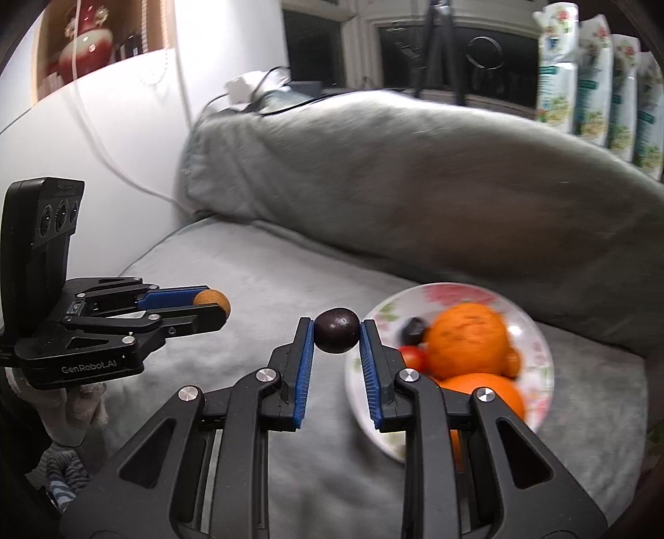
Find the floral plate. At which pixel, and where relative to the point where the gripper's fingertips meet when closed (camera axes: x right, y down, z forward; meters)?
(535, 331), offset (0.185, 0.028, 0.045)

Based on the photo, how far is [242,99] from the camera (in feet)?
1.128

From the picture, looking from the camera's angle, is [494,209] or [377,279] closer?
[494,209]

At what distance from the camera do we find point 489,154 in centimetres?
16.9

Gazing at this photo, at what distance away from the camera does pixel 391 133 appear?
0.206 meters

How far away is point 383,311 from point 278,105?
0.281m

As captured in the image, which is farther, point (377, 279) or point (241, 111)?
point (241, 111)

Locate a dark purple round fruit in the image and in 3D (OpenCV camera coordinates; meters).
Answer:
(337, 330), at (0.002, 0.032, 0.114)

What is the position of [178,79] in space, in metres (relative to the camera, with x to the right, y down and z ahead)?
(-0.310, -0.364, 0.341)

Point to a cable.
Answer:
(103, 149)

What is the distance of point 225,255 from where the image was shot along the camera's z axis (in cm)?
37.2

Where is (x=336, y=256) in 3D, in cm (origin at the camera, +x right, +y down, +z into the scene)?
(0.4, -0.6, 34.2)

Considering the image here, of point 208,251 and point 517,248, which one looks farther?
point 208,251

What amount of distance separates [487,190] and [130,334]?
274mm

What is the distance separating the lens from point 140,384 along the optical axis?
0.195 meters

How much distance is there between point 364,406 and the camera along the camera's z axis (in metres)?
0.159

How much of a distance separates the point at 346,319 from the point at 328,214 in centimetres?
20.6

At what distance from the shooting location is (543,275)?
0.191 m

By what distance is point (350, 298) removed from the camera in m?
0.280

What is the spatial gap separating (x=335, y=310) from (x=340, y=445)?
12.1 cm
